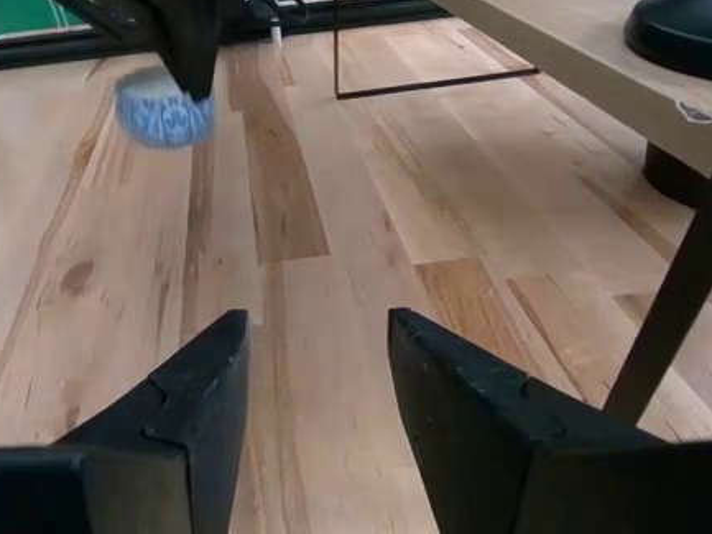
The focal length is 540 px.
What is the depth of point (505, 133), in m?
0.426
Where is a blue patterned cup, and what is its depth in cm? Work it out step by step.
Position in the image: (170, 120)
Opposite edges: (117, 107), (212, 107)
Size in pixels = 212 - 117 = 95 px
Physical size ≈ 5.7 cm
Distance from the camera = focal length × physical size / size in pixels = 540 × 5.7 / 95 = 32.4 cm
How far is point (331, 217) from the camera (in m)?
0.354
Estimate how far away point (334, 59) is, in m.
0.557
